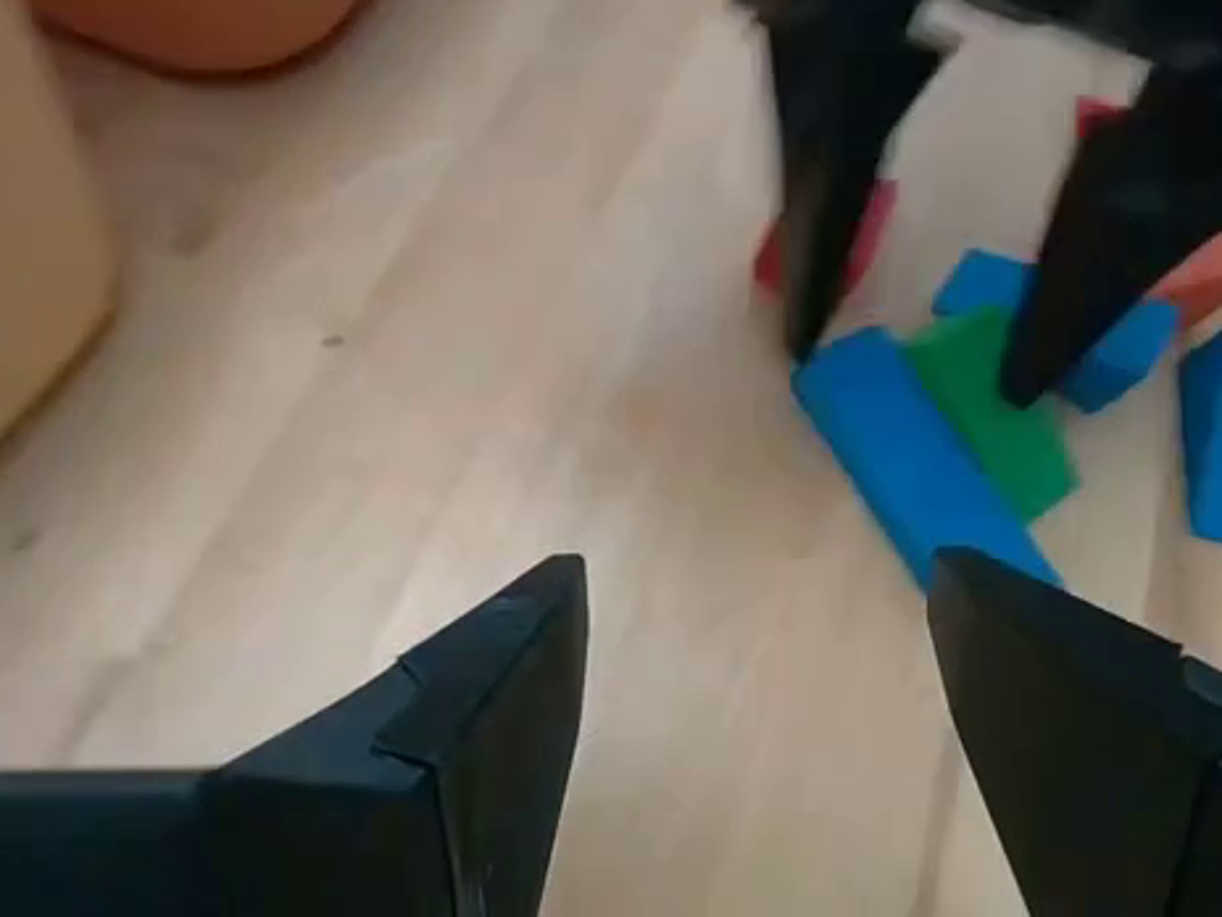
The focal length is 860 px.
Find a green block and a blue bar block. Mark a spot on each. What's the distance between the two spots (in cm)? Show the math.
Green block: at (1012, 438), depth ~ 23.7 cm
Blue bar block: at (936, 504), depth ~ 22.3 cm
Offset in the image plane ~ 3.1 cm
Depth offset = 23.7 - 22.3 = 1.4 cm
Straight-line distance = sqrt(offset in the image plane**2 + depth offset**2) = sqrt(3.1**2 + 1.4**2) = 3.4 cm
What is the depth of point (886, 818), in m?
0.205
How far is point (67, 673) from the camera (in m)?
0.189
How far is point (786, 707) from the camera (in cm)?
21.2
